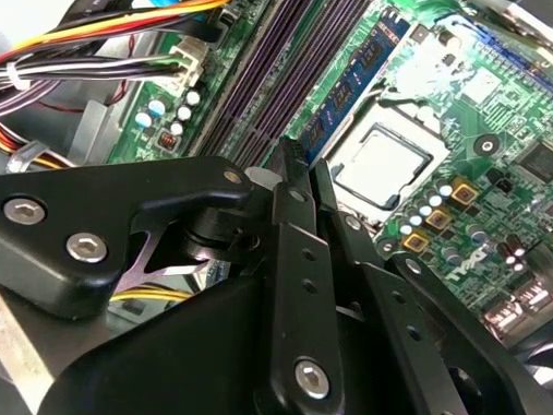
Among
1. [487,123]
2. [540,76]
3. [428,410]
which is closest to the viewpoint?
[428,410]

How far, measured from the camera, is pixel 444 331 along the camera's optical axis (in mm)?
109

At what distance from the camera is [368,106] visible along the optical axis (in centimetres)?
20.0

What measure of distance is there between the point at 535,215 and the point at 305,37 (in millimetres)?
155

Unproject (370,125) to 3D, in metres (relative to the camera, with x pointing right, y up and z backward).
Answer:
(0.044, 0.039, -0.203)

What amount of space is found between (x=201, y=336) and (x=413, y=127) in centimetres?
16.2

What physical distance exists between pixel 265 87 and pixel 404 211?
0.097 meters

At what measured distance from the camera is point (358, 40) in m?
0.186

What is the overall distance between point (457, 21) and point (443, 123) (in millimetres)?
49

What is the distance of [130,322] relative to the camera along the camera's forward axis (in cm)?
30.8

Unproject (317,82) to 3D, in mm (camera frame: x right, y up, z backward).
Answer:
(19, 57, -196)

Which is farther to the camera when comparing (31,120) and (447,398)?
(31,120)

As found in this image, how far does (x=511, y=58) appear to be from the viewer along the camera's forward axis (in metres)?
0.178

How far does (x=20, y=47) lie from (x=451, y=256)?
0.732 feet

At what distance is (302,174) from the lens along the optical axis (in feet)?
0.486

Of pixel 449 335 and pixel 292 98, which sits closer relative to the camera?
pixel 449 335

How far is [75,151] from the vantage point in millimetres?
228

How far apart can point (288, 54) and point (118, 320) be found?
0.222 meters

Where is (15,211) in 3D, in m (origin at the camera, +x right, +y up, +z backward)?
(-0.044, -0.001, -0.072)

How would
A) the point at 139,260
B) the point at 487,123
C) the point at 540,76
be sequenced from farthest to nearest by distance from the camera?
1. the point at 487,123
2. the point at 540,76
3. the point at 139,260

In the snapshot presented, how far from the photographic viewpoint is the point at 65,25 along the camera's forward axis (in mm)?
138

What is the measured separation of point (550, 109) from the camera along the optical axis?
7.85 inches
